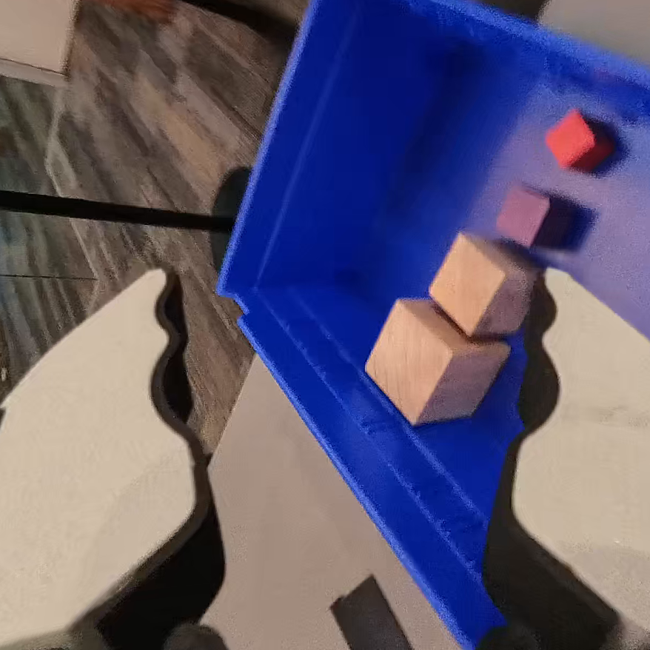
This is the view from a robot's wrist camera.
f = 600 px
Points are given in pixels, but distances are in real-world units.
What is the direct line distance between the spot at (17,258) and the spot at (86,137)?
Somewhere around 165.7 centimetres.
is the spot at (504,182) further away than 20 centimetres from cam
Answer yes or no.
yes
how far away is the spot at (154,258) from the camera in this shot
That's 259.9 centimetres.
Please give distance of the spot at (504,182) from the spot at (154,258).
My estimate is 241.4 centimetres.
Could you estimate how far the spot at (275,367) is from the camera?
Close to 34.8 centimetres.
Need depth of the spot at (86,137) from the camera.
Around 336.6 centimetres.
